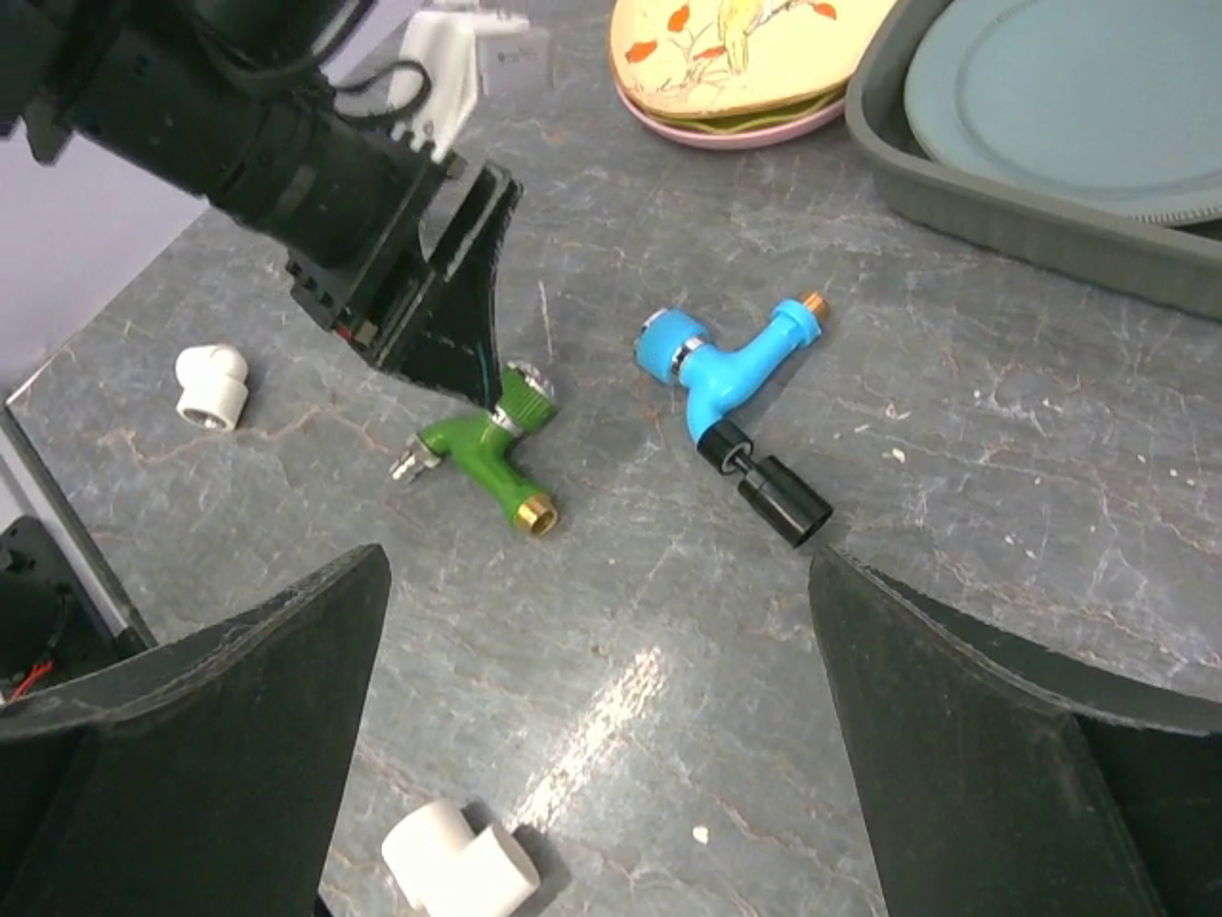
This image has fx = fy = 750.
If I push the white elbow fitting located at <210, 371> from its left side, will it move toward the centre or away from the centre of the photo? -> Toward the centre.
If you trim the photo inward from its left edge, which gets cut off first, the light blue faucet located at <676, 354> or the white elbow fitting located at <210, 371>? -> The white elbow fitting.
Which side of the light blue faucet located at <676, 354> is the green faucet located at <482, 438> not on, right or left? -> Right.
